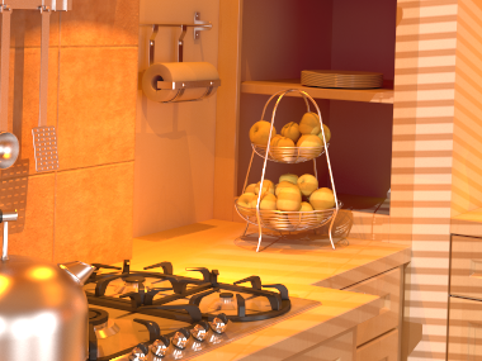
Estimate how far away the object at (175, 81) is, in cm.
276.8
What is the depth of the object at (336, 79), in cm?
303.3
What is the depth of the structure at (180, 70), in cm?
277.2
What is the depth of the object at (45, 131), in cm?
219.6
